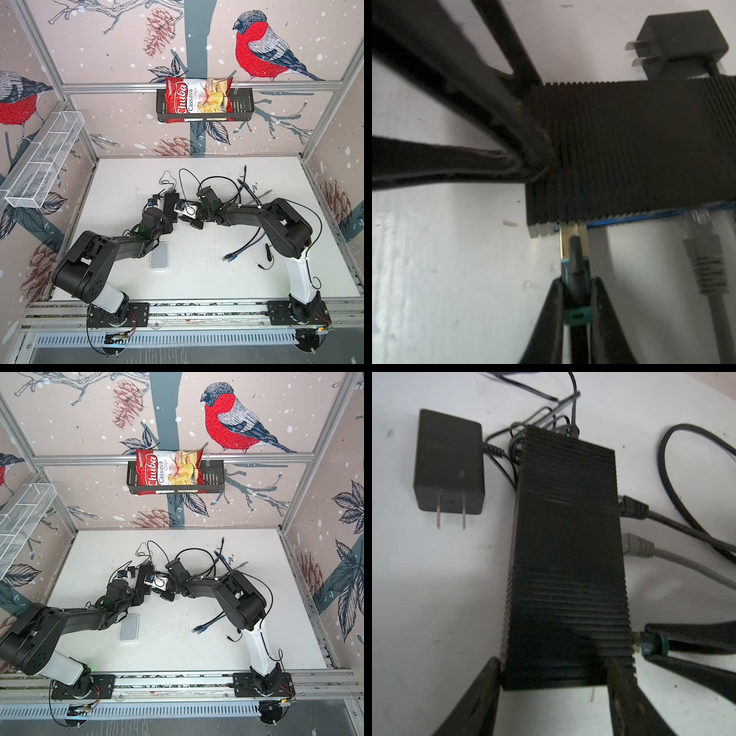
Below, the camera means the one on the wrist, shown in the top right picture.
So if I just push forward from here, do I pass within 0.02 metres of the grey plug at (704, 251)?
no
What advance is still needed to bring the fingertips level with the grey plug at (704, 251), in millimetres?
10 millimetres
